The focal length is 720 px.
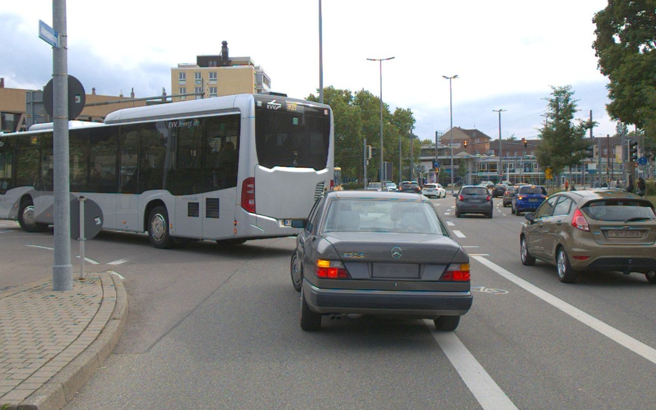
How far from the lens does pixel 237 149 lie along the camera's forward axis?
15.0m

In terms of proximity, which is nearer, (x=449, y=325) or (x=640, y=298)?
(x=449, y=325)

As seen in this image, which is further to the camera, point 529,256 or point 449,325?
point 529,256

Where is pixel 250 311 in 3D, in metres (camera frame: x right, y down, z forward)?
(-0.93, 1.22, 8.70)

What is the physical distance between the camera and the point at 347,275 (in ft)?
21.6

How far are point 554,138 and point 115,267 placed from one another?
3288 cm

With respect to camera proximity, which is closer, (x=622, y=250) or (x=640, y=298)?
(x=640, y=298)

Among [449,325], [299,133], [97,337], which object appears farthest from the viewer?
[299,133]

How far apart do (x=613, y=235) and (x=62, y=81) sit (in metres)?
8.00

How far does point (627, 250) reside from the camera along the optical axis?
10.7m

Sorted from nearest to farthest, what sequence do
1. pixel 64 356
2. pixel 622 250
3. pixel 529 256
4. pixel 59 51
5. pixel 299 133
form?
1. pixel 64 356
2. pixel 59 51
3. pixel 622 250
4. pixel 529 256
5. pixel 299 133

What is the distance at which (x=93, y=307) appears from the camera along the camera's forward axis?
8.14 meters

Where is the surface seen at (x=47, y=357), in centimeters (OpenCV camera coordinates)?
(-224, 116, 580)

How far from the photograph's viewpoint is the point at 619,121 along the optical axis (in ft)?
127

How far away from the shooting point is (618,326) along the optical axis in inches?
314

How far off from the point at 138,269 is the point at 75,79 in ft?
13.5

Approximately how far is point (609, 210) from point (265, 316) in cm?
583

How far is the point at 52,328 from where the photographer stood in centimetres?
698

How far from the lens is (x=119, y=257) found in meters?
14.6

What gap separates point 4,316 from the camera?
299 inches

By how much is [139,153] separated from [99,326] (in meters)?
14.3

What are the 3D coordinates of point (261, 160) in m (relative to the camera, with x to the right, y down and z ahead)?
(-1.31, -0.83, 14.21)

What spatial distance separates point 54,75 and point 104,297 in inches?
111
